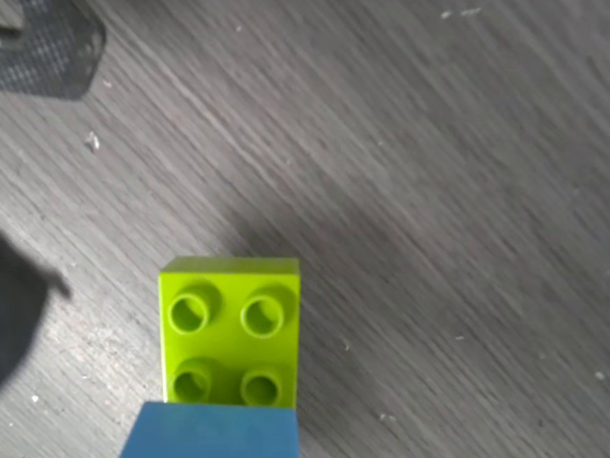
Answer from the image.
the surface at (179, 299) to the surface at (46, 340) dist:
3.2 inches
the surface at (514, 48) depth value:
5.2 inches
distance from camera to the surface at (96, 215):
5.4 inches
